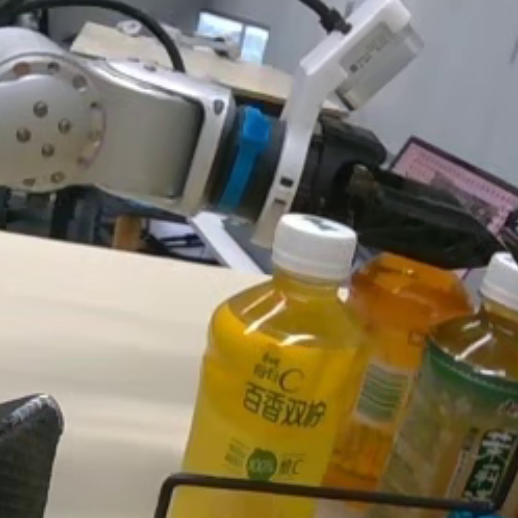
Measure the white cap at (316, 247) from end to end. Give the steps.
Real size ~ 2.9 cm
Endpoints: (275, 241), (353, 254)
Size in pixels = sqrt((353 - 275)**2 + (254 - 241)**2) = 79 px
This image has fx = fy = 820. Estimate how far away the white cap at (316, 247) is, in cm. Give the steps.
Distance from the camera = focal length * real size / size in pixels = 820 * 2.9 / 79 = 30.1 cm
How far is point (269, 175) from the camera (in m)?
0.370
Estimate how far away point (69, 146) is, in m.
0.336
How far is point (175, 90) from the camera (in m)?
0.352
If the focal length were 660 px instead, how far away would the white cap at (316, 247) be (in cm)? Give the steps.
Distance from the camera = focal length * real size / size in pixels = 660 * 2.9 / 79 = 24.2 cm
